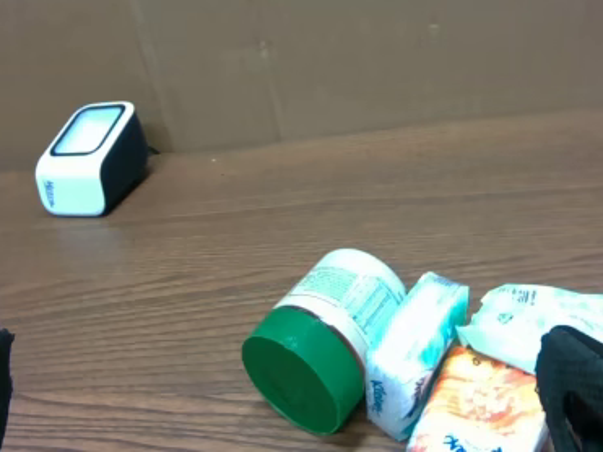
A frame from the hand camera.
Give the sideways, vertical and forward/back distances from the fingertips to the orange packet at column 483, row 410. Report lengths in m.
Answer: 0.093 right / 0.142 down / 0.106 forward
